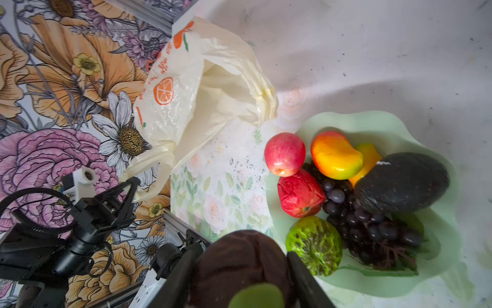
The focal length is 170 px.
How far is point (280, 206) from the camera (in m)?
0.306
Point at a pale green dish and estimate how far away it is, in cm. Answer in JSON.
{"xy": [376, 127], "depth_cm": 21.5}
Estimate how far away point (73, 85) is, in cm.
53.6
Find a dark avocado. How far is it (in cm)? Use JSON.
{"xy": [405, 183], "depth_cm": 16.0}
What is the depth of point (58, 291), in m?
0.292
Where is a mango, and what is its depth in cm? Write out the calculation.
Pixel: (339, 161)
Edge pixels: (315, 137), (354, 175)
Size in the image = sqrt((354 - 315)**2 + (175 - 137)**2) = 54 px
Physical size ~ 6.9 cm
Depth = focal length * physical size / size in the image = 170 * 6.9 / 54 = 21.7 cm
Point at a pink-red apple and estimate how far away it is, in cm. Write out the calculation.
Pixel: (286, 148)
Edge pixels: (265, 157), (305, 152)
Size in the image = sqrt((305 - 265)**2 + (157 - 152)**2) = 40 px
Physical size ~ 5.8 cm
Depth = focal length * physical size / size in the image = 170 * 5.8 / 40 = 24.6 cm
